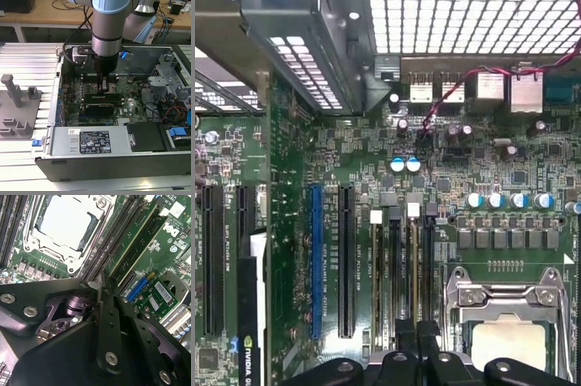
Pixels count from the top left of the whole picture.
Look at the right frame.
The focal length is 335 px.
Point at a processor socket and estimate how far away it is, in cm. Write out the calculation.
Position in the image: (509, 336)
Edge pixels: (444, 323), (568, 324)
Span in the image = √((568 − 444)² + (324 − 323)²) = 124 px
Actual span ≈ 7.4 cm
Depth = focal length × actual span / span in the image = 335 × 7.4 / 124 = 20.0 cm
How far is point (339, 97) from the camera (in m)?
0.170
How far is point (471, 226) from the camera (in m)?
0.201
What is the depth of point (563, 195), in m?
0.201
